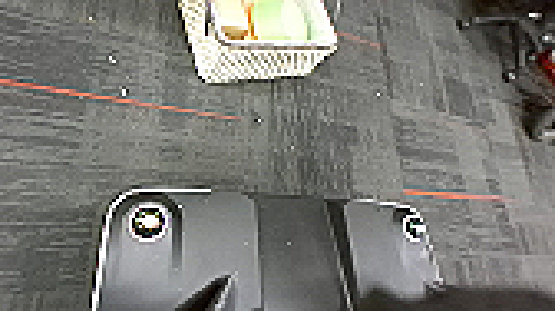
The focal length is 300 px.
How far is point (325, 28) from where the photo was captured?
90.5cm

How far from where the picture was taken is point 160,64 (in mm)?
810

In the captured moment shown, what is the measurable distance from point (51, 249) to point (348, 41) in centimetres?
117.0

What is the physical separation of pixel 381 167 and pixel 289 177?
0.393m

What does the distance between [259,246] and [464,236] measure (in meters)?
1.011

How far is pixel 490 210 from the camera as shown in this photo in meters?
1.288

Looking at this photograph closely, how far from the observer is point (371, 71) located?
1205 mm

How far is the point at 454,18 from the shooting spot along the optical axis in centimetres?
165.0

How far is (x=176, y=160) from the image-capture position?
2.485 ft

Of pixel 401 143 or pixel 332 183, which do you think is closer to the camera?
pixel 332 183

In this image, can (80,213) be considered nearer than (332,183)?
Yes

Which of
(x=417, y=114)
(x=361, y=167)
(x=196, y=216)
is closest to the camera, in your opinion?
(x=196, y=216)

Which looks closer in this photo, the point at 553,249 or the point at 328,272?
the point at 328,272

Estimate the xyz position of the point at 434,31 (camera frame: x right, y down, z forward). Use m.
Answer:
(0.825, -0.679, 1.512)

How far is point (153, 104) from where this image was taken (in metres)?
0.771

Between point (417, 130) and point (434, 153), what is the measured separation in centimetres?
12.0

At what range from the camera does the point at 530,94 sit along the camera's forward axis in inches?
70.98

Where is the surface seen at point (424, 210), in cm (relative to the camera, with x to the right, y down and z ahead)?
(56.6, 17.4, 110.8)

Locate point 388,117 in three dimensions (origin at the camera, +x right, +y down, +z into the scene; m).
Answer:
(0.451, -0.182, 1.166)

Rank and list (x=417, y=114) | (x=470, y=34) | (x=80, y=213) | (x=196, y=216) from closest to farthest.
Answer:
(x=196, y=216) < (x=80, y=213) < (x=417, y=114) < (x=470, y=34)

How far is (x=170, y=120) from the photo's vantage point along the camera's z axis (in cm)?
77.9

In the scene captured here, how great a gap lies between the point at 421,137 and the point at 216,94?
86.0cm

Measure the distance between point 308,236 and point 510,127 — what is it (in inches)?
62.75
